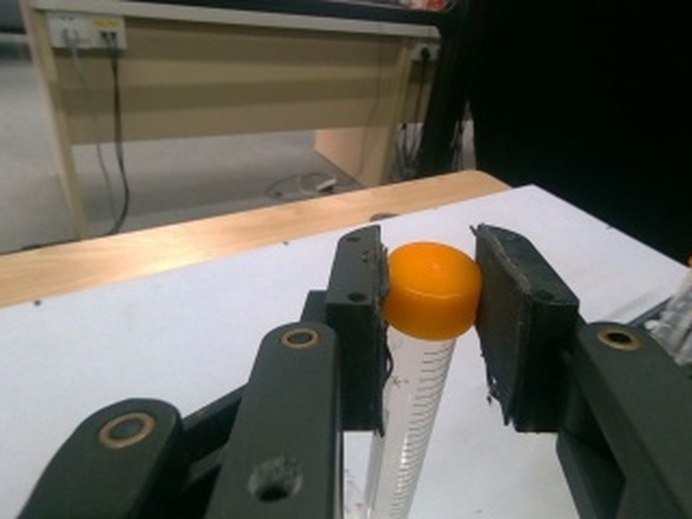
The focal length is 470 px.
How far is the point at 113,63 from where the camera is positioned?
4.396ft

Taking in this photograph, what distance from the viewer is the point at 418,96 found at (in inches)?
73.58

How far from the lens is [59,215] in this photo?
69.34 inches

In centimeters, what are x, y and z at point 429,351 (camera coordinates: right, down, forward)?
(1.7, 1.9, 9.5)

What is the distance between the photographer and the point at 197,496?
0.06 m

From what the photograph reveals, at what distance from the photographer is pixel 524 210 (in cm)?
58.5

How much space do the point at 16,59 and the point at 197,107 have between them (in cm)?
260.8

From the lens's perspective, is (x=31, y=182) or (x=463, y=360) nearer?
(x=463, y=360)

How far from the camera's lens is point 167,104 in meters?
1.48

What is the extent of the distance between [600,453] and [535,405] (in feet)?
0.04

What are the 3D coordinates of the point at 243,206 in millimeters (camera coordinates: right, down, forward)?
(-406, -212, 1913)

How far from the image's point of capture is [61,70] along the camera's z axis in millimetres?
1306

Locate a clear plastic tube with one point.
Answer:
(407,416)

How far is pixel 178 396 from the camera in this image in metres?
0.30

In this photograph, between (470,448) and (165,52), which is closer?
(470,448)

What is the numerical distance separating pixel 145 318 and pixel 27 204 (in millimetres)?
1790

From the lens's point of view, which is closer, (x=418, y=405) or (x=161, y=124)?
(x=418, y=405)

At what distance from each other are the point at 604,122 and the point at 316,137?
1626 mm
